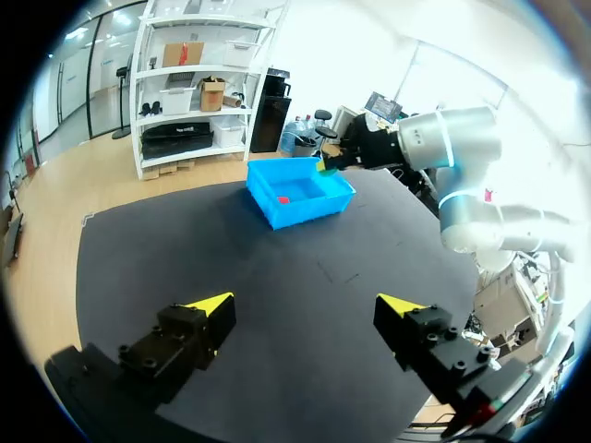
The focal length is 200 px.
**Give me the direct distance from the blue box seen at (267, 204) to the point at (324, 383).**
about 34.7 cm

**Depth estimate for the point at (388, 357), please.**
about 26.7 cm

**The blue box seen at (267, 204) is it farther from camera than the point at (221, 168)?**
no

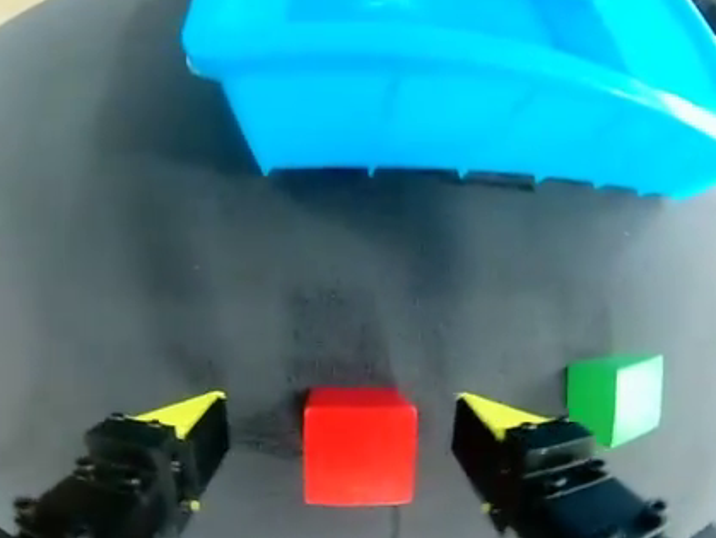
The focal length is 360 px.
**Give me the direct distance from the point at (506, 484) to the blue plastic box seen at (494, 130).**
about 9.2 cm

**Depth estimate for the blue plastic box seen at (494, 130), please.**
about 9.3 cm

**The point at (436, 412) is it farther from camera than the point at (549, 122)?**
yes

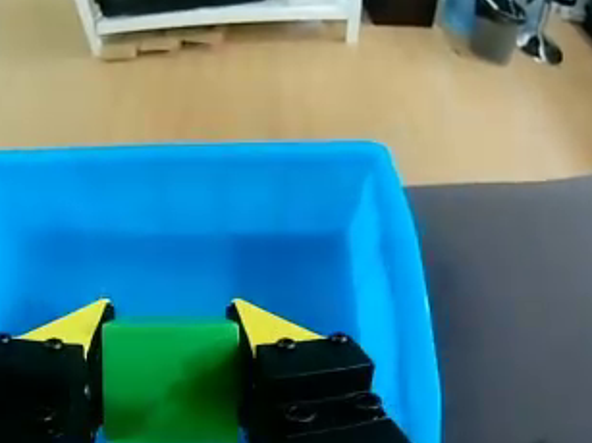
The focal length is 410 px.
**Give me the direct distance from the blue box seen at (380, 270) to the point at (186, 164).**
about 10.5 cm

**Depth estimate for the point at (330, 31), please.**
about 164.1 cm

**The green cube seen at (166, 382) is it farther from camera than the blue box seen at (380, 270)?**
no

